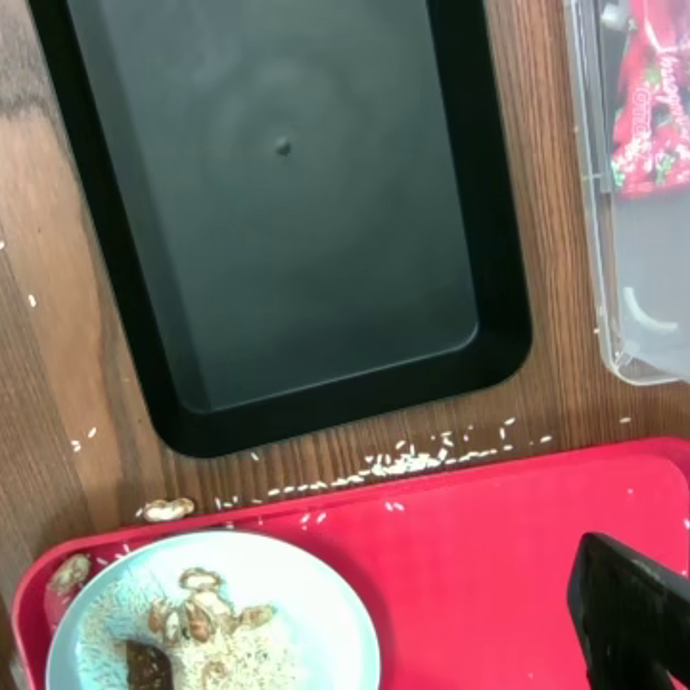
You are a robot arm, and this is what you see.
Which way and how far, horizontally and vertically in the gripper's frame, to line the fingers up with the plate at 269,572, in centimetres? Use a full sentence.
To line the gripper up with the plate at 269,572 in its own frame, it should move 0.2 cm left and 19.4 cm down.
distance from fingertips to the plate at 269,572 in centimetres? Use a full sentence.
Right now, the plate at 269,572 is 26.8 cm from the gripper tips.
